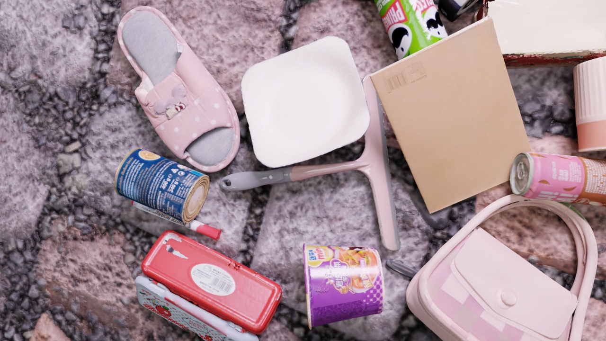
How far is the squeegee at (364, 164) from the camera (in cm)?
60.7
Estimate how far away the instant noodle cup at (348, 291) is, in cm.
56.9
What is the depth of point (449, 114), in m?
0.536
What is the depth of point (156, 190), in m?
0.585
